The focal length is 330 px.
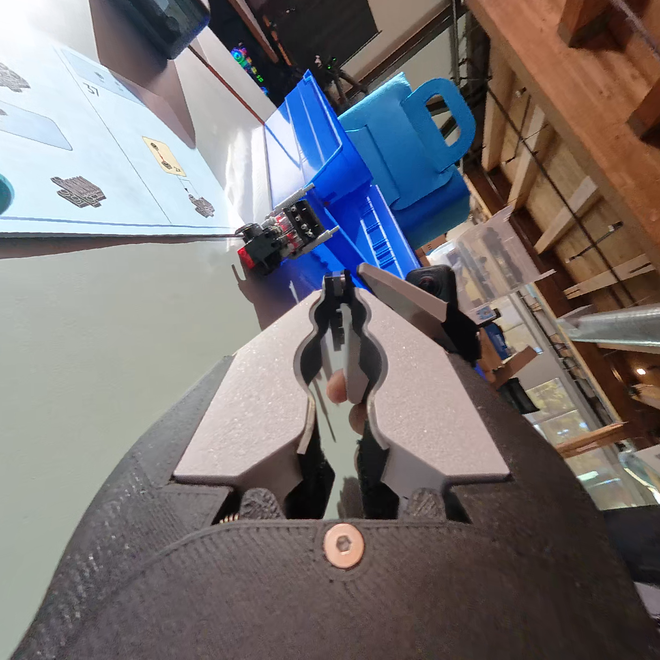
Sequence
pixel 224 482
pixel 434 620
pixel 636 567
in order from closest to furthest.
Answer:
pixel 434 620
pixel 224 482
pixel 636 567

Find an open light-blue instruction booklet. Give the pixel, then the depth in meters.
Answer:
[80,154], 0.166 meters

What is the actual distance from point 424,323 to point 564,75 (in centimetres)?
465.4

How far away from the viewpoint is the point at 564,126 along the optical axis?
10.887 feet

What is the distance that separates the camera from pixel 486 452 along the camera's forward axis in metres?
0.067

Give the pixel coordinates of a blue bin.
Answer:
(332,171)

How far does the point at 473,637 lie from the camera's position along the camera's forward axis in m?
0.042

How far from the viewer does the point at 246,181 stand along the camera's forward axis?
1.127 ft

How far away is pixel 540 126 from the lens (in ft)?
14.752

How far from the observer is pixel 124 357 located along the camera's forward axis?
0.447 feet

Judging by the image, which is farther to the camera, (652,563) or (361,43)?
(361,43)

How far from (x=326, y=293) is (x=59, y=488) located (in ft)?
0.346

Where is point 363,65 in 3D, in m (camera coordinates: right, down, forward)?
(0.464, -3.654, 4.429)

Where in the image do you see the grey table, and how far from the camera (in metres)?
[80,357], 0.122 metres

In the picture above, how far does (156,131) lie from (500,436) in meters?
0.287

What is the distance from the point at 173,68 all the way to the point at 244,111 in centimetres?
15.9

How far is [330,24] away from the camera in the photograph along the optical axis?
3.672 meters

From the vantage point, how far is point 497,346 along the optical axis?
1748mm

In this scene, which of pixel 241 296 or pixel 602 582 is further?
pixel 241 296

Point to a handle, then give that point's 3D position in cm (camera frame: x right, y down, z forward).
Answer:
(416, 138), at (18.4, -40.6, 67.7)

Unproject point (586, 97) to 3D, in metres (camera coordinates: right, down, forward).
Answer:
(2.584, -2.340, 3.149)
